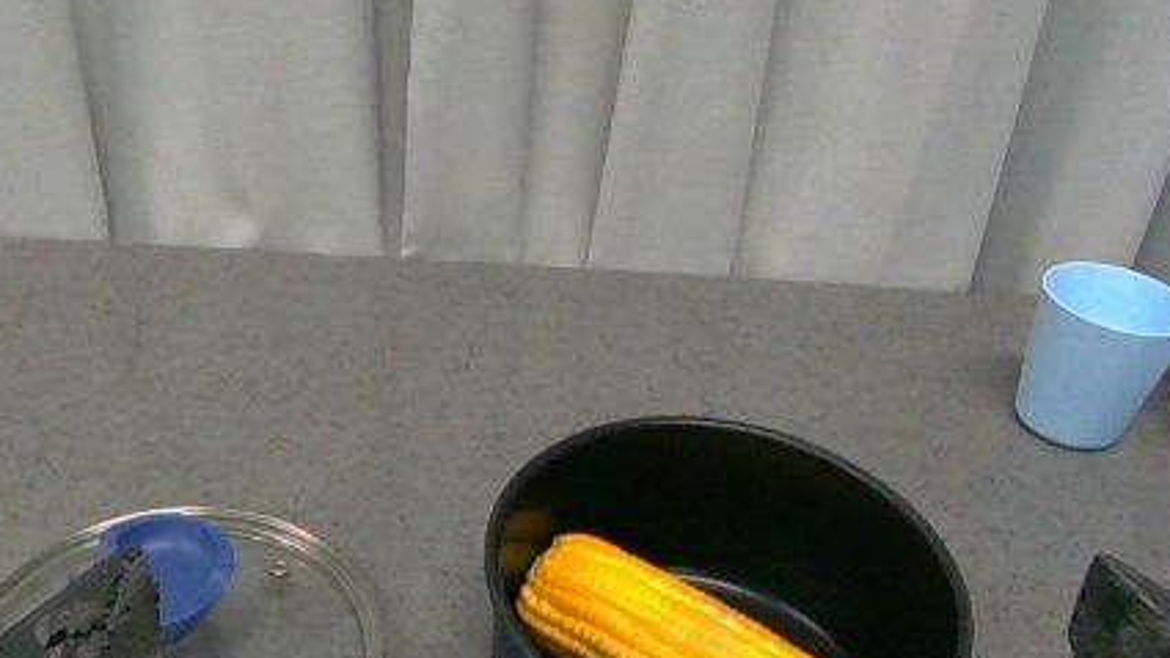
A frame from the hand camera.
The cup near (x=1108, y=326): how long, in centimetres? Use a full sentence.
Along its longest axis, the cup near (x=1108, y=326) measures 10.4 cm.
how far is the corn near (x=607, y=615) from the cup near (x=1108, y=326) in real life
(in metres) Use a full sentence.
Going straight from the cup near (x=1108, y=326) to the corn near (x=607, y=615) covers 0.335 m.
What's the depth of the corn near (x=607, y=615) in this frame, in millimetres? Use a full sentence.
In camera coordinates, the corn near (x=607, y=615) has a depth of 392 mm.
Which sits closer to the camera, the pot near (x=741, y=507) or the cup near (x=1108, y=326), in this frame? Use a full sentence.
Of the pot near (x=741, y=507) and the cup near (x=1108, y=326), the camera is closer to the pot.
